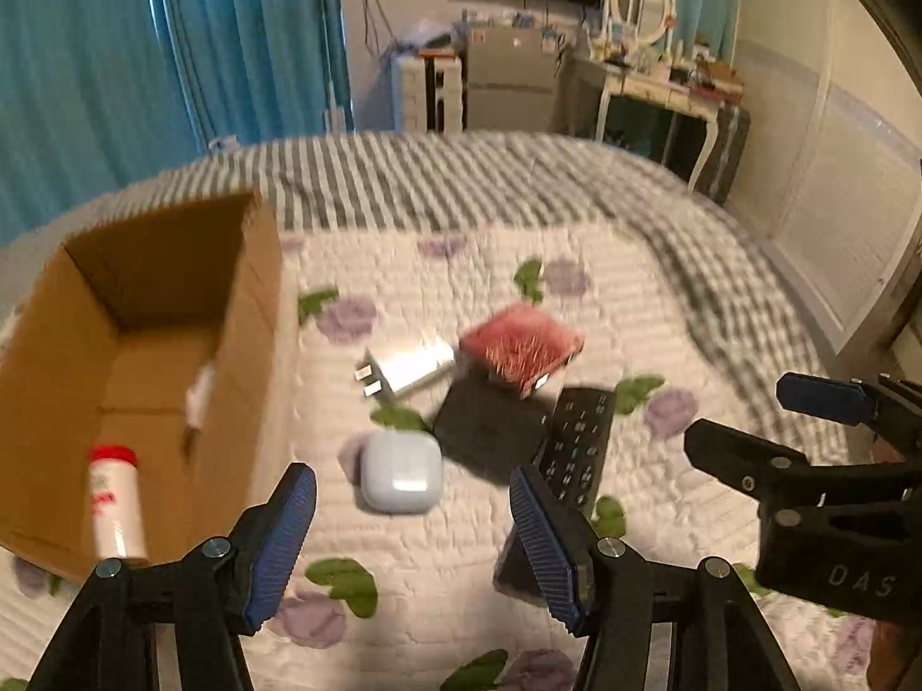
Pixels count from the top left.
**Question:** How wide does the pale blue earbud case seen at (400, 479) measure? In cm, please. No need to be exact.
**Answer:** About 5 centimetres

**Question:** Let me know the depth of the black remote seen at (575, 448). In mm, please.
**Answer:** About 230 millimetres

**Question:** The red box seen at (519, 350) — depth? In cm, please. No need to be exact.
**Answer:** About 26 centimetres

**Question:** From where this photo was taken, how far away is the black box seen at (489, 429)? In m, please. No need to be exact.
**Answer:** About 0.23 metres

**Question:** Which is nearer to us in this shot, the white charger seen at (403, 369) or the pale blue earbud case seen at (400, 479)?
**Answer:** The pale blue earbud case

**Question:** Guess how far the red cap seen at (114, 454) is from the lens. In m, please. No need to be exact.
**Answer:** About 0.19 metres

